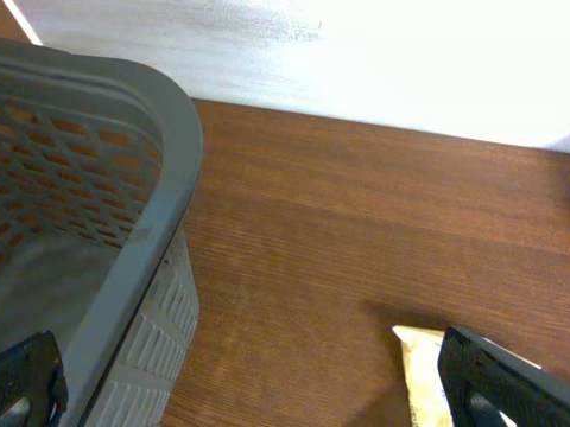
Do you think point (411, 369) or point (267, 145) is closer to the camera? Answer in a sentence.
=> In the depth comparison of point (411, 369) and point (267, 145), the closer one is point (411, 369).
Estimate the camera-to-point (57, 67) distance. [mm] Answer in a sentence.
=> The distance between the lens and point (57, 67) is 203 mm.
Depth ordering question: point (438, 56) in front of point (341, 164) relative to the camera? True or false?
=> True
